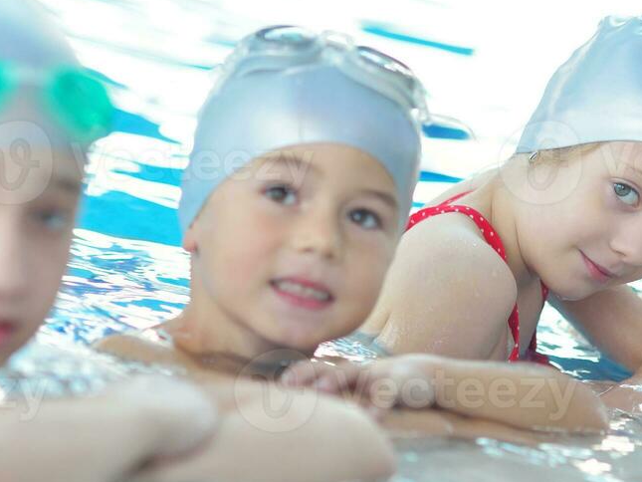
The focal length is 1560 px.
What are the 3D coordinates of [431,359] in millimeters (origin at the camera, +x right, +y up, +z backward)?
(224, -239, -3170)

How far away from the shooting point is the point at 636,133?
3.73m

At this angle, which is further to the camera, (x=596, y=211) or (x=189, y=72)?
(x=189, y=72)

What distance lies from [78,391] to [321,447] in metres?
0.58

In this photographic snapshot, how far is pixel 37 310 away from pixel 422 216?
1698mm

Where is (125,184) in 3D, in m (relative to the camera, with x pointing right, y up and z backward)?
(-0.67, 0.19, -5.33)

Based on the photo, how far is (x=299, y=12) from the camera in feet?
28.7

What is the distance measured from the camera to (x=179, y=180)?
554cm

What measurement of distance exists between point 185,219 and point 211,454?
0.97 m

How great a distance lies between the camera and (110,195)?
5173 mm

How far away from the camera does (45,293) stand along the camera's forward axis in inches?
97.5

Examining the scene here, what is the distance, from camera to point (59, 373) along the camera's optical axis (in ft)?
9.88

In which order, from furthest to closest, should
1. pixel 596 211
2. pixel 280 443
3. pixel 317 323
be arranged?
pixel 596 211 → pixel 317 323 → pixel 280 443

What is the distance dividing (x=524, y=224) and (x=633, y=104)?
0.39 meters

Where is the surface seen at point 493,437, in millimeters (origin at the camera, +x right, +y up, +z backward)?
(344, -393, -3130)

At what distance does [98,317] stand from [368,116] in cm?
94

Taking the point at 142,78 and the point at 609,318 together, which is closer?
the point at 609,318

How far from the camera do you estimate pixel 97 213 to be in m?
4.93

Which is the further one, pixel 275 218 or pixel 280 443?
pixel 275 218

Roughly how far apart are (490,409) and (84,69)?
1.17m

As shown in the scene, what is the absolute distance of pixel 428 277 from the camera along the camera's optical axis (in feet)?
11.9

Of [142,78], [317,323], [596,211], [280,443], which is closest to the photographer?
[280,443]

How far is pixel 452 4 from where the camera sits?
997 cm
